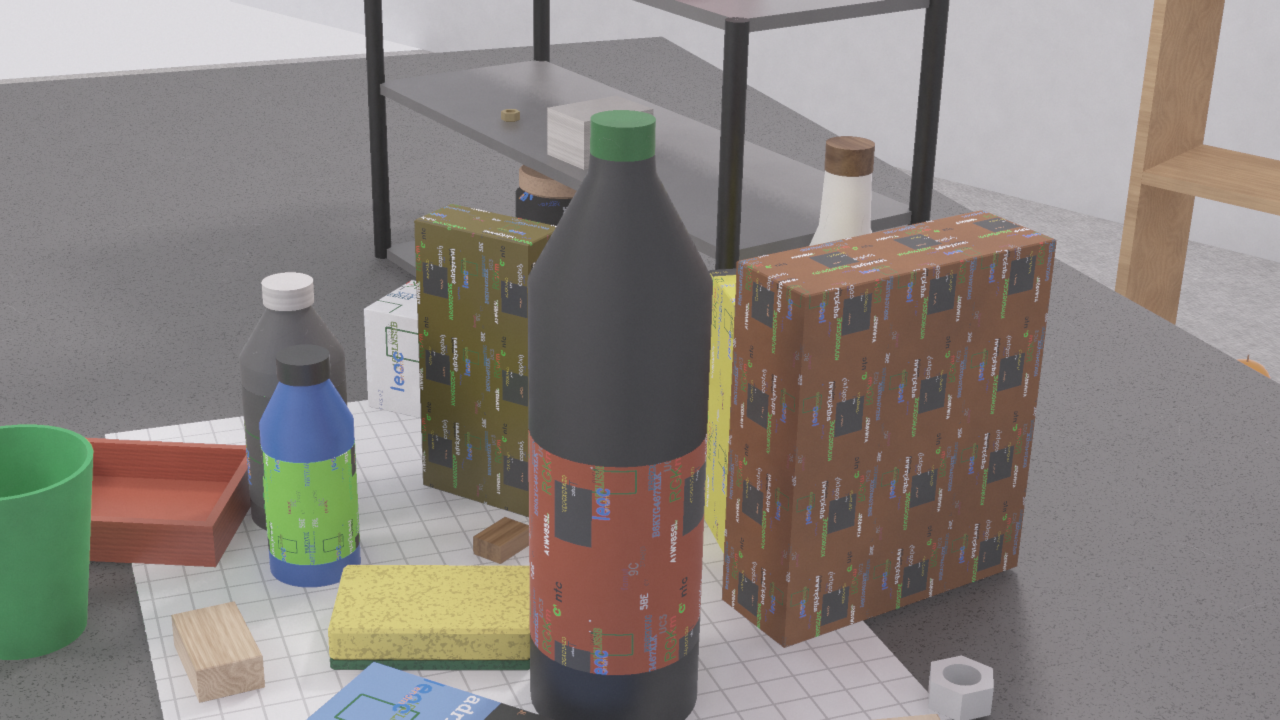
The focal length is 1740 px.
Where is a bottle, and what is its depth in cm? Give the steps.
Position in the image: (309, 472)
Endpoints: (301, 345), (317, 586)
Apparent size = √((317 - 301)² + (586 - 345)²) = 242 px
Actual size ≈ 14.1 cm
Distance from the camera = focal length × actual size / apparent size = 1740 × 14.1 / 242 = 101.4 cm
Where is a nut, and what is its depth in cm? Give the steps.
Position in the image: (960, 688)
Endpoints: (928, 688), (993, 688)
Apparent size = 993 - 928 = 65 px
Actual size ≈ 3.3 cm
Distance from the camera = focal length × actual size / apparent size = 1740 × 3.3 / 65 = 88.3 cm
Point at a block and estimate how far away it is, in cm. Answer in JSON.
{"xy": [501, 540], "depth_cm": 104.1}
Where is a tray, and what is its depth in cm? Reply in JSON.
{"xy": [168, 496], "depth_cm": 110.3}
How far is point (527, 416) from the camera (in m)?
1.064
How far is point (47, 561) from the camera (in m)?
0.919
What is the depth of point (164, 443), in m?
1.117
